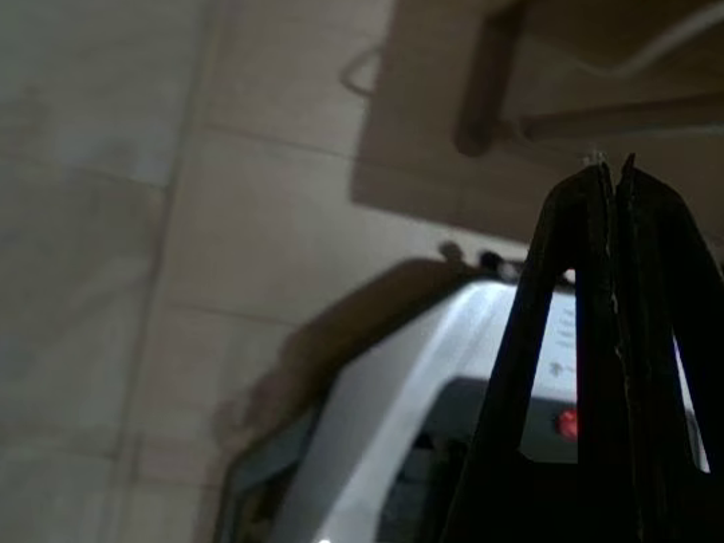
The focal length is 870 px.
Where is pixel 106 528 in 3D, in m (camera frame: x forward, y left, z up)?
(1.003, 0.262, -0.272)

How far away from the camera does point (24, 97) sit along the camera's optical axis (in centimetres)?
88.2

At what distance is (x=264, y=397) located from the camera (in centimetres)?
97.8

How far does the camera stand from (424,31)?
89.3cm

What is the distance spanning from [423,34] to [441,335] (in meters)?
0.34

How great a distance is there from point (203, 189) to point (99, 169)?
96mm

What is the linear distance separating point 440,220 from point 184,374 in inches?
12.25

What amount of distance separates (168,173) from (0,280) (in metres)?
0.19

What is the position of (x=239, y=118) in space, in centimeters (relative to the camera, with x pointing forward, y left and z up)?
(90.2, 11.8, 15.3)

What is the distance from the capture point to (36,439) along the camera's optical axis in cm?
97.8

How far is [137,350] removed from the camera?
0.96 metres

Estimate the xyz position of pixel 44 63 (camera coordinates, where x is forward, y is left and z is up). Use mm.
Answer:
(875, 290, 196)

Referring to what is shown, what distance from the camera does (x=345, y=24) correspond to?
0.89 meters

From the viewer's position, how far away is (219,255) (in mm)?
938

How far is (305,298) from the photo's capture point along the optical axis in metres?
0.95

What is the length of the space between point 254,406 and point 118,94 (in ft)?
1.14

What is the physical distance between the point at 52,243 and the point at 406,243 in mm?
346

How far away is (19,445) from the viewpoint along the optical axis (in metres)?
0.98
